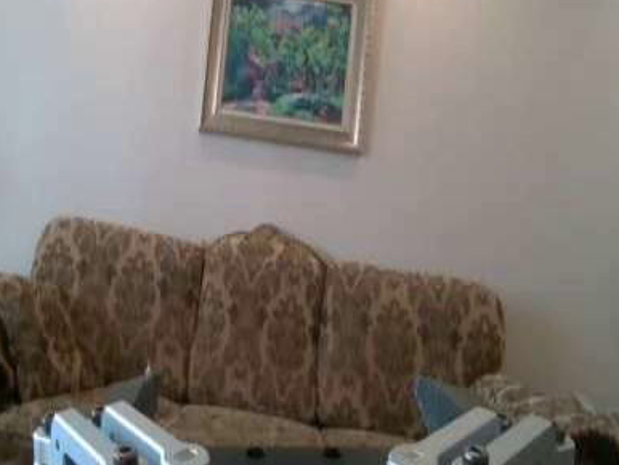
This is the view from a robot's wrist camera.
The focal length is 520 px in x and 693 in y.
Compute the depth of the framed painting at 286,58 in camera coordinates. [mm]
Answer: The camera is 2576 mm from the framed painting at 286,58.
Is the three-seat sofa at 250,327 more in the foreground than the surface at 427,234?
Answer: yep
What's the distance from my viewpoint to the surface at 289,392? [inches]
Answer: About 84.4 in from the camera.
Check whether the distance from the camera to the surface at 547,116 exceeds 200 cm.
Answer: yep
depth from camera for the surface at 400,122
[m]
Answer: 2.602 m, roughly.
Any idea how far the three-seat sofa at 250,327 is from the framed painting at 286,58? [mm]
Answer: They're about 1031 mm apart.
